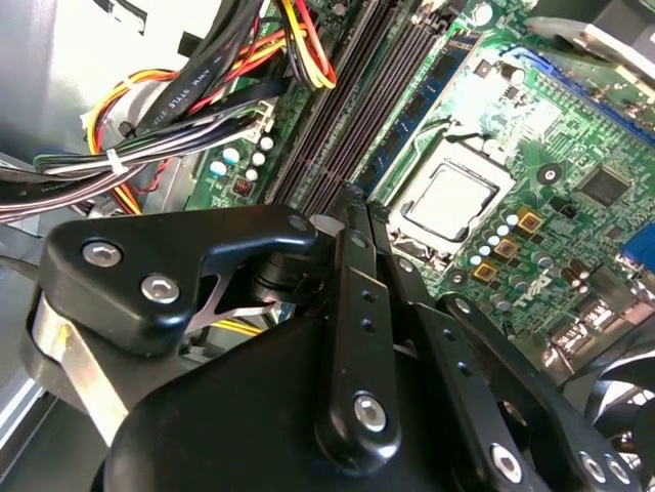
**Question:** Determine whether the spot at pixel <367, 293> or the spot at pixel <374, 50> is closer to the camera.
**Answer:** The spot at pixel <367, 293>

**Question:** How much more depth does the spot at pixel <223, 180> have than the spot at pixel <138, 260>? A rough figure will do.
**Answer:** 13 centimeters

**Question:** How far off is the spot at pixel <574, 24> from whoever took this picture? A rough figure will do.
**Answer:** 12 centimeters

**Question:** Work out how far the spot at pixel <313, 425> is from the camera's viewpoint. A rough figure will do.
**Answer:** 6 centimeters

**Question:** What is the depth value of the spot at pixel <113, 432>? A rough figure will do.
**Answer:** 6 centimeters

